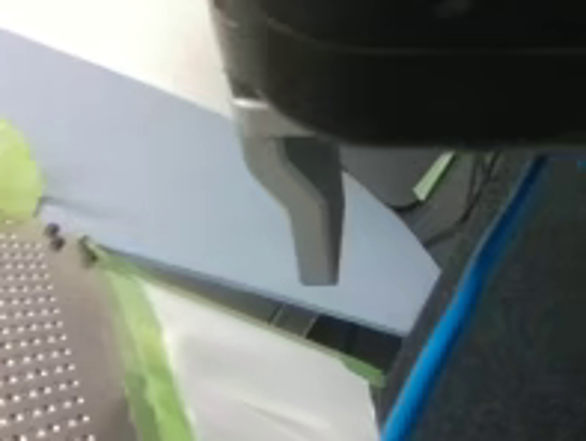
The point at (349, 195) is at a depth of 136.0 cm.
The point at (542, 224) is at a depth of 82.1 cm.
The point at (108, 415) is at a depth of 55.6 cm.
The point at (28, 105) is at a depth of 108.4 cm.
